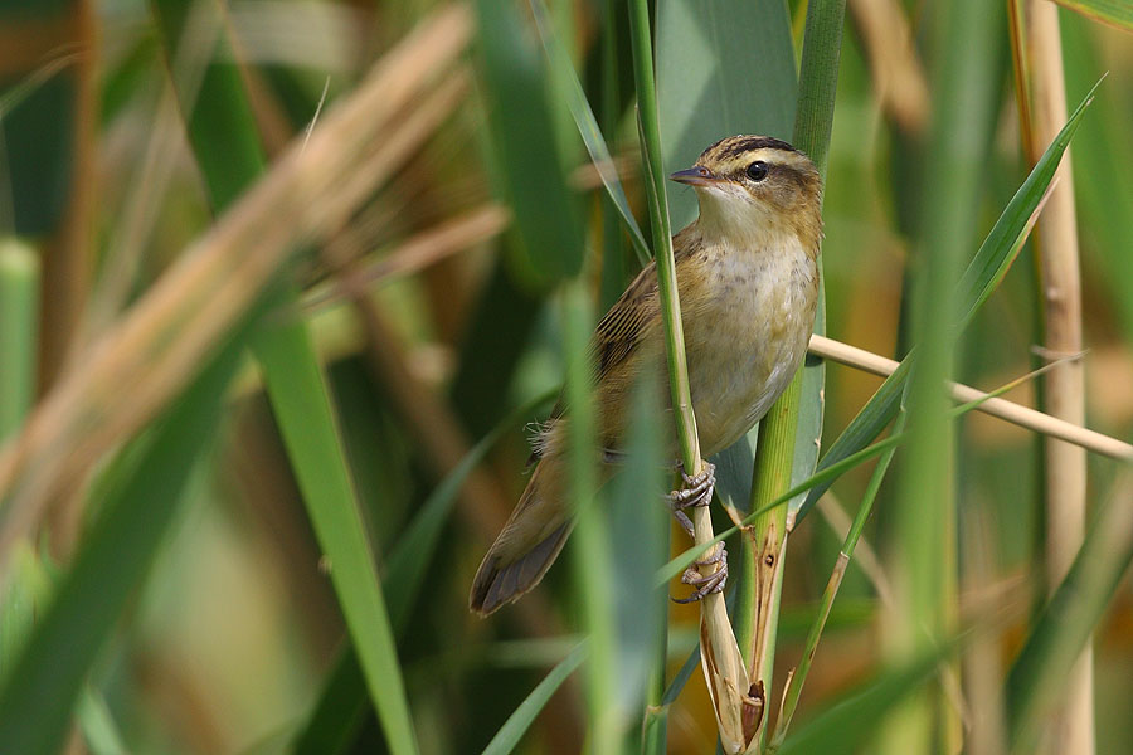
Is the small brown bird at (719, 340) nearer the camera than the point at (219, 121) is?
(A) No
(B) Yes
A
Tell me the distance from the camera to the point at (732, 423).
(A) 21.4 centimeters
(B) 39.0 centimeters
B
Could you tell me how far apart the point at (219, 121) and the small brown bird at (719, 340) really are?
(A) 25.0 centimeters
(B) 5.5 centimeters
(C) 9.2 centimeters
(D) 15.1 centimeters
D
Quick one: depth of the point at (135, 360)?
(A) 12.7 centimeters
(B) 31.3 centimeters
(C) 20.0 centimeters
B
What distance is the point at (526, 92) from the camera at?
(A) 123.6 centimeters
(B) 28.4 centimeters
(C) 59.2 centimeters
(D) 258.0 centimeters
B
